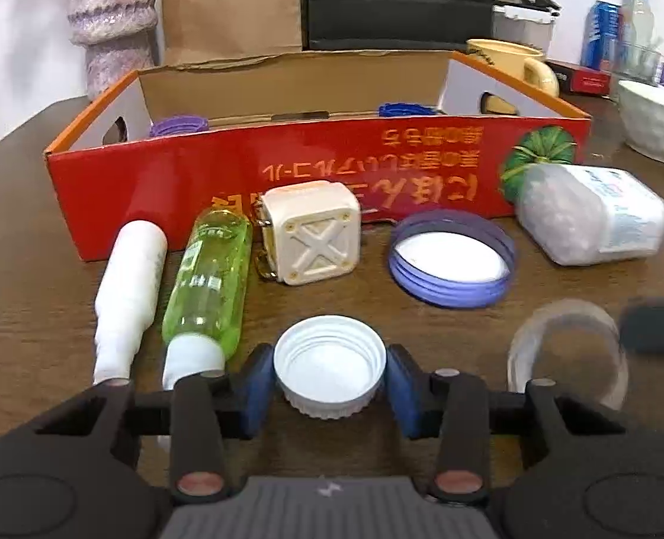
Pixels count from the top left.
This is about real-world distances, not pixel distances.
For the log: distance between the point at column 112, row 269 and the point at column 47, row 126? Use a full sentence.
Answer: The Euclidean distance from the point at column 112, row 269 to the point at column 47, row 126 measures 43.9 cm.
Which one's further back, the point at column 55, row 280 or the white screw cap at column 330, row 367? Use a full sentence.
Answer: Of the point at column 55, row 280 and the white screw cap at column 330, row 367, the more remote from the camera is the point at column 55, row 280.
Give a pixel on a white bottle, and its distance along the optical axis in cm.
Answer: column 130, row 284, 17.9 cm
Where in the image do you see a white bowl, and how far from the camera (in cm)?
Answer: column 660, row 124, 34.0 cm
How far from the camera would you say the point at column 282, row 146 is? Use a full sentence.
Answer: The range from the camera to the point at column 282, row 146 is 21.1 cm.
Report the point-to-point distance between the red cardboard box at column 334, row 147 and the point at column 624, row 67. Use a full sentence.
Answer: The estimated distance from the point at column 624, row 67 to the red cardboard box at column 334, row 147 is 62.9 cm.
